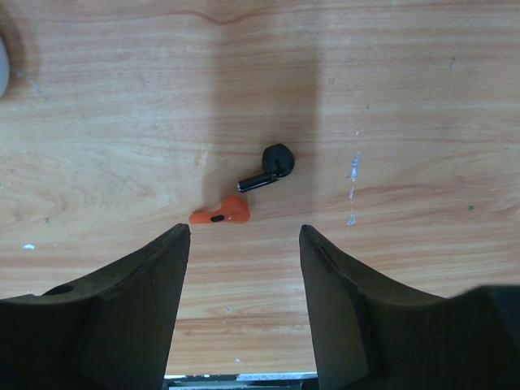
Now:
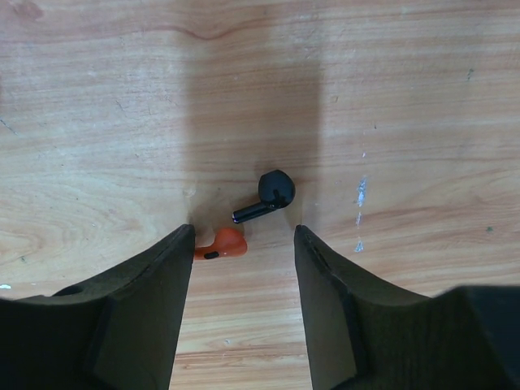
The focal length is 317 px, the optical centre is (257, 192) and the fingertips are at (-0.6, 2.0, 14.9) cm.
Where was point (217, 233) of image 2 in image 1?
[223, 201]
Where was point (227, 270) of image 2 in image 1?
[230, 238]
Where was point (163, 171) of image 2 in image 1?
[178, 141]
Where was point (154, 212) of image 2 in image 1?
[168, 180]
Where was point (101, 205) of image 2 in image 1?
[120, 172]
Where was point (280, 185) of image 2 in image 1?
[281, 158]
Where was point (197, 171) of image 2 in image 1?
[208, 143]
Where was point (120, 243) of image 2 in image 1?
[135, 208]
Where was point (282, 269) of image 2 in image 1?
[281, 239]
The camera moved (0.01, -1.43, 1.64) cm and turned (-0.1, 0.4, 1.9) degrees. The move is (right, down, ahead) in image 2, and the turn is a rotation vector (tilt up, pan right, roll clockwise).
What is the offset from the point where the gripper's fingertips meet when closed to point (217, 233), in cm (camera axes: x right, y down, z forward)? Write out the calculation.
Match in image 1: (223, 201)
Lens distortion: small
With the camera's turn undone = (223, 201) rotated by (0.1, -0.4, -1.9) degrees = (221, 202)
Parallax in y = 202 - 233 = -31 px
Pixels from centre = 202 - 192 = 10 px
Depth = (focal length * move down - pixels from centre * move ahead) / parallax = (317 * (-1.43) - 10 * 1.64) / (-31) = (-453.31 - 16.4) / (-31) = -469.71 / (-31) = 15.2 cm
Right of the camera = (x - centre x) * depth / focal length = (217 - 257) * 15.2 / 317 = -1.9 cm
Down from the camera = (y - centre y) * depth / focal length = (233 - 192) * 15.2 / 317 = 2.0 cm
Offset = (right, down, depth) - fingertips = (-1.9, 2.0, 15.2) - (-0.6, 2.0, 14.9) = (-1.3, 0.0, 0.3) cm
Would the fingertips close on that exact spot? yes
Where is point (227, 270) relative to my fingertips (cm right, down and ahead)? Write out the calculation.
Match in image 1: (230, 238)
Lens distortion: small
With the camera's turn undone = (230, 238) rotated by (0.1, -0.4, -1.9) degrees = (229, 238)
Parallax in y = 238 - 270 = -32 px
Pixels from centre = 238 - 192 = 46 px
Depth = (focal length * move down - pixels from centre * move ahead) / parallax = (317 * (-1.43) - 46 * 1.64) / (-32) = (-453.31 - 75.44) / (-32) = -528.75 / (-32) = 16.5 cm
Right of the camera = (x - centre x) * depth / focal length = (227 - 257) * 16.5 / 317 = -1.6 cm
Down from the camera = (y - centre y) * depth / focal length = (270 - 192) * 16.5 / 317 = 4.1 cm
Offset = (right, down, depth) - fingertips = (-1.6, 4.1, 16.5) - (-0.6, 2.0, 14.9) = (-1.0, 2.1, 1.6) cm
Would the fingertips close on that exact spot? no
